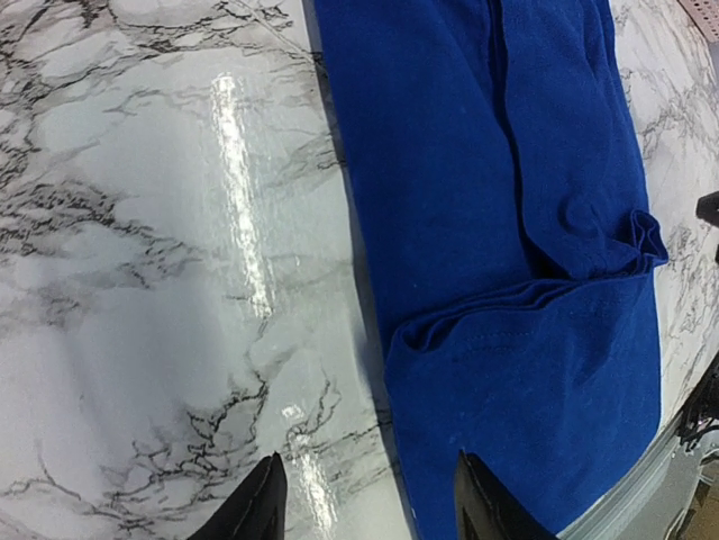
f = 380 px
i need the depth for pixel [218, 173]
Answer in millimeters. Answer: The depth is 113 millimeters.
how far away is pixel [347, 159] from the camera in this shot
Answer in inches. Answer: About 5.0 inches.
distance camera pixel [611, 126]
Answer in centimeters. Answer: Its depth is about 17.3 centimeters.
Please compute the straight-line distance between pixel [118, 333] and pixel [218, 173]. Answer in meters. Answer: About 0.061 meters.
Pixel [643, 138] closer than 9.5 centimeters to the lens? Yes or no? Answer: No
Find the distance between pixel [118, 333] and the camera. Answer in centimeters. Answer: Looks like 10.3 centimeters.
